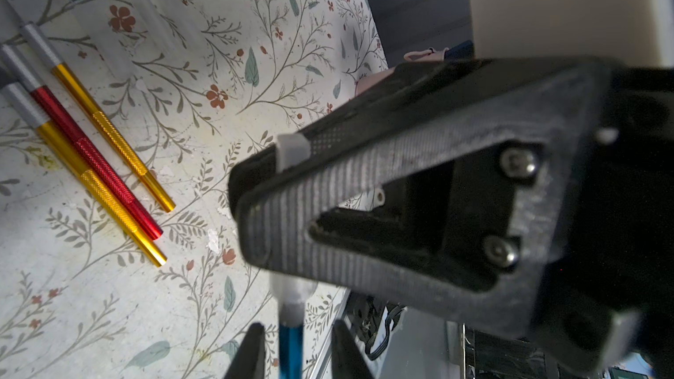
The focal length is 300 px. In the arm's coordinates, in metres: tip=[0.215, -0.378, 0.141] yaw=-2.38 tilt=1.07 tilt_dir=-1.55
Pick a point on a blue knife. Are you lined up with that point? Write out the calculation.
Blue knife: at (291, 361)
Going straight down, the gripper lands at: (132, 295)
Gap right in the picture: about -0.013 m, ignoring height (the point only appears right of the landing spot because of the viewpoint)
Gap up in the picture: about -0.002 m
Picture right, in the arm's axes = (cos(yaw), sin(yaw)) = (cos(-2.38), sin(-2.38)) = (-0.724, -0.690)
Picture up, in the arm's axes = (-sin(yaw), cos(yaw)) = (0.690, -0.724)
Move = gap right * picture right + gap up * picture up = -0.013 * (-0.724, -0.690) + (-0.002) * (0.690, -0.724) = (0.008, 0.010) m
New position = tip + move = (0.215, -0.378) + (0.008, 0.010) = (0.223, -0.368) m
Length of the move = sqrt(0.008^2 + 0.010^2) = 0.013 m
Lined up (within 0.02 m)? 0.013 < 0.02, so yes
